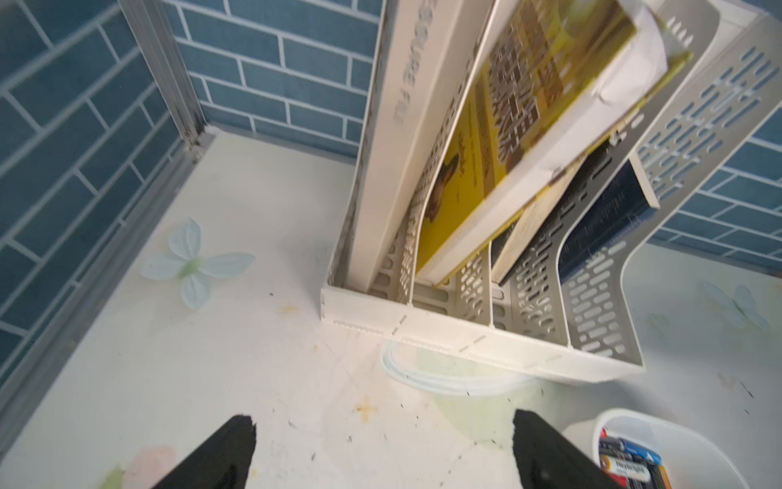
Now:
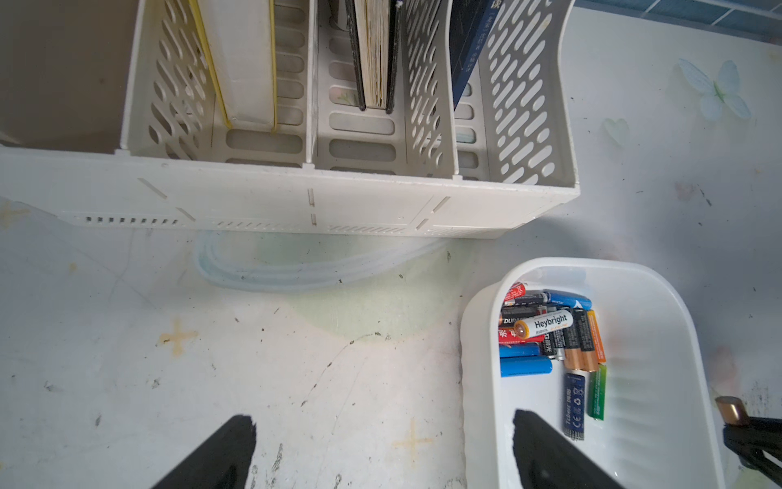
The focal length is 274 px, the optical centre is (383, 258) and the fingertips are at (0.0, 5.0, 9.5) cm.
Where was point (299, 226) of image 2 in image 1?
[449, 350]
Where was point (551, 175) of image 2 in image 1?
[623, 353]
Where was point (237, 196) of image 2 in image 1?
[439, 330]
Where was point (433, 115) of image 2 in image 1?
[540, 297]
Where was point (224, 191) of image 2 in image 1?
[437, 327]
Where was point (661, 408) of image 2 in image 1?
out of view
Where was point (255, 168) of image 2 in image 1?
[462, 321]
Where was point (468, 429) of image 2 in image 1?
out of view
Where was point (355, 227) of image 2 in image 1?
[484, 359]
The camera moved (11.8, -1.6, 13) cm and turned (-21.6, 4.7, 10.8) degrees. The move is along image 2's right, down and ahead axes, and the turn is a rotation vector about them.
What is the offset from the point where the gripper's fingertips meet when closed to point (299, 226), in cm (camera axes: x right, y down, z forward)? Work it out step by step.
In image 1: (449, 350)
Lens distortion: small
Without the rotation = (449, 350) rotated by (21.6, -4.7, -10.8) degrees = (429, 232)
Disparity in x = 429 − 299 = 130 px
Pixels from centre = 429 − 383 = 46 px
Depth = (focal length × move right − pixels from centre × move ahead) ÷ disparity = (274 × 11.8 − 46 × 13) ÷ 130 = (3233.2 − 598) ÷ 130 = 2635.2 ÷ 130 = 20.3 cm
Right of the camera ≈ -6.2 cm
Down from the camera ≈ -2.2 cm
From the fingertips = (right, down, depth) − fingertips = (-6.2, -2.2, 20.3) − (0.0, 5.0, 9.5) = (-6.2, -7.2, 10.8) cm
Between the fingers? no
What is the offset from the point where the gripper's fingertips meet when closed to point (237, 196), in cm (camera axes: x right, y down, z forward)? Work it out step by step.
In image 1: (439, 330)
Lens distortion: small
Without the rotation = (439, 330) rotated by (21.6, -4.7, -10.8) degrees = (417, 216)
Disparity in x = 417 − 237 = 180 px
Pixels from centre = 417 − 383 = 34 px
Depth = (focal length × move right − pixels from centre × move ahead) ÷ disparity = (274 × 11.8 − 34 × 13) ÷ 180 = (3233.2 − 442) ÷ 180 = 2791.2 ÷ 180 = 15.5 cm
Right of the camera ≈ -8.3 cm
Down from the camera ≈ -3.3 cm
From the fingertips = (right, down, depth) − fingertips = (-8.3, -3.3, 15.5) − (0.0, 5.0, 9.5) = (-8.3, -8.3, 6.0) cm
Between the fingers? no
